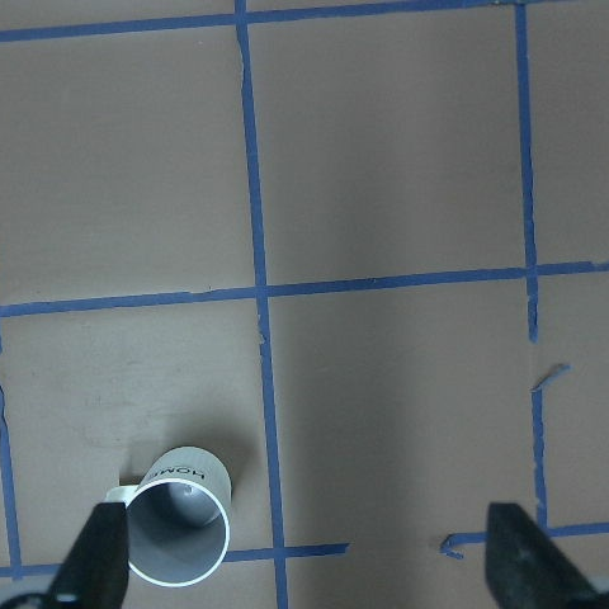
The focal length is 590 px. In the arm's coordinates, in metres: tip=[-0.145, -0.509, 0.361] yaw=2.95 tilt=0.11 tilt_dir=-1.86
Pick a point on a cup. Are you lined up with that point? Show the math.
Cup: at (179, 532)
Going straight down, the gripper lands at: (270, 368)
Gap right in the picture ≈ -0.083 m
Gap up in the picture ≈ -0.141 m
Picture right, in the arm's axes = (cos(yaw), sin(yaw)) = (cos(2.95), sin(2.95)) = (-0.982, 0.190)
Picture up, in the arm's axes = (-sin(yaw), cos(yaw)) = (-0.190, -0.982)
Move = gap right × picture right + gap up × picture up = -0.083 × (-0.982, 0.190) + (-0.141) × (-0.190, -0.982) = (0.108, 0.123) m
New position = tip + move = (-0.145, -0.509) + (0.108, 0.123) = (-0.037, -0.386) m
Distance to move = √(0.108² + 0.123²) = 0.164 m
Lined up (within 0.02 m)? 0.164 ≥ 0.02, so no
